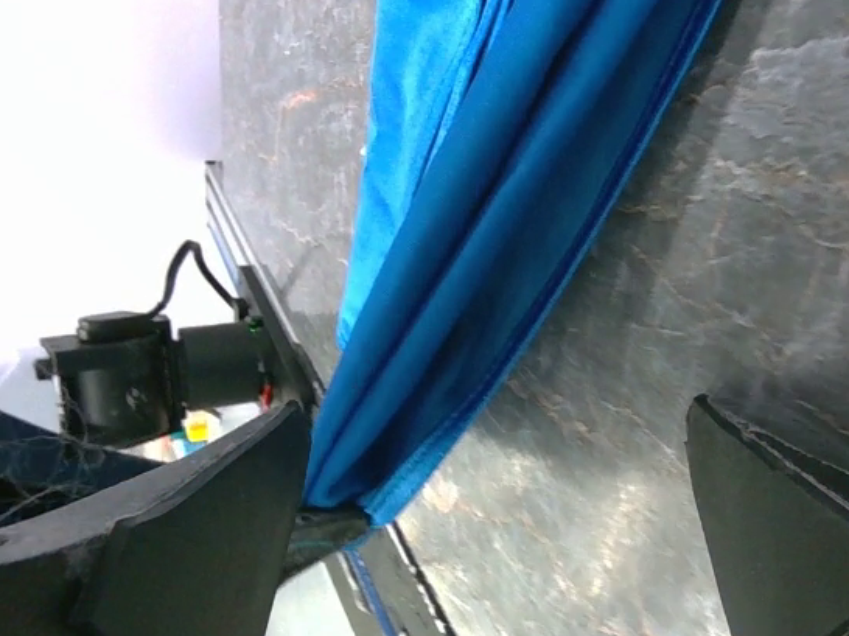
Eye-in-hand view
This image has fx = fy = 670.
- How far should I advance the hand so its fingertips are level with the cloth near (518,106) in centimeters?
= 5.1
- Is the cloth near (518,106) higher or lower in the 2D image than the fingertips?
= higher
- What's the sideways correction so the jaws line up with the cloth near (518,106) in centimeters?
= 0.5 right
